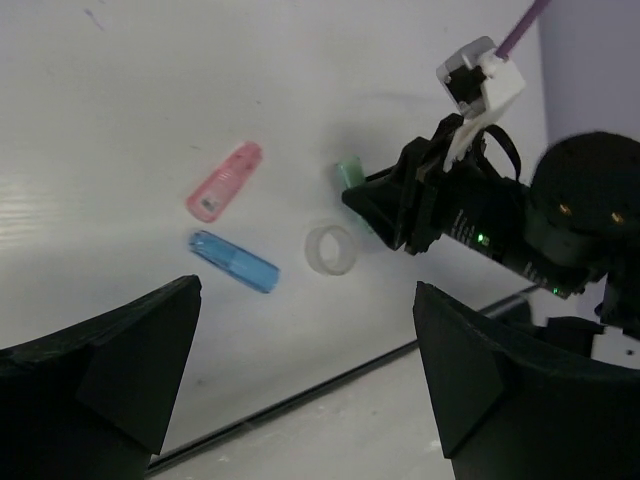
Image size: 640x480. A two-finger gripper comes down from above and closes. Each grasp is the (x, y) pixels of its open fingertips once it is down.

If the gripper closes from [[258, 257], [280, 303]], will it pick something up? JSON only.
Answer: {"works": false, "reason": "finger_hits_object"}

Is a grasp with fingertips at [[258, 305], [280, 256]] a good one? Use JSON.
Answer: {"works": true}

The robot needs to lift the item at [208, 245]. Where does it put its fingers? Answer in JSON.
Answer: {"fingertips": [[223, 286], [245, 238]]}

